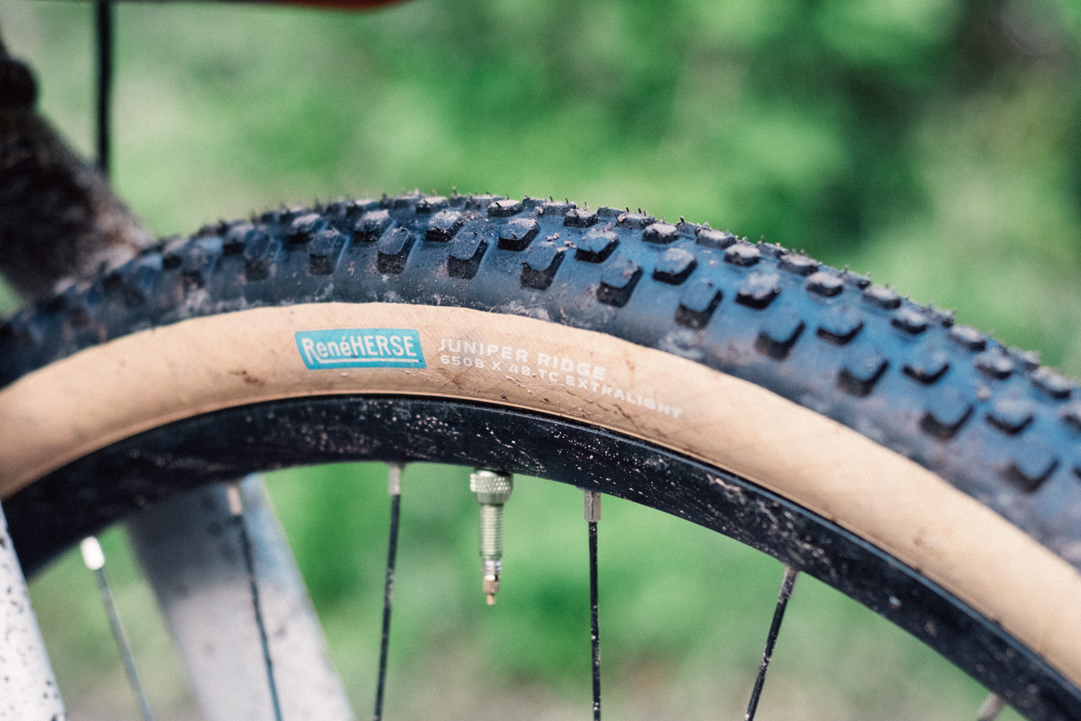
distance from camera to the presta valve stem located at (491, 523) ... 0.374m
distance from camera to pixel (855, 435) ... 0.295m
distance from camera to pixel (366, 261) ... 0.348m
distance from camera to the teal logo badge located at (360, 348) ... 0.347m
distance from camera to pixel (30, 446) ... 0.394m
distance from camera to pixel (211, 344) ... 0.366m
